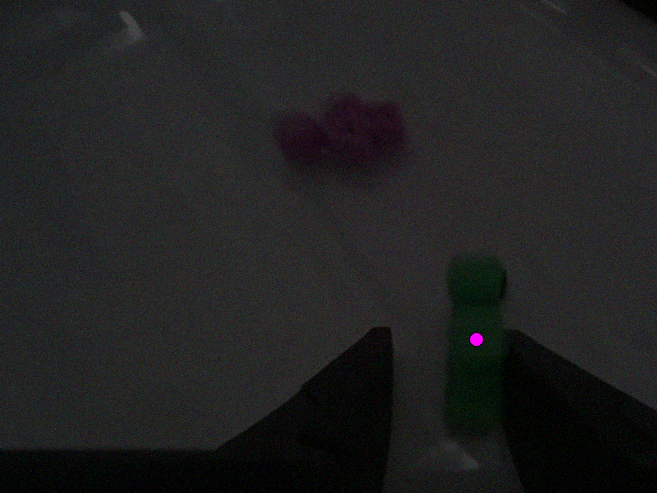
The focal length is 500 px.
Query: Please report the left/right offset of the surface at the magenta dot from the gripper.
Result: 0.7 centimetres to the right
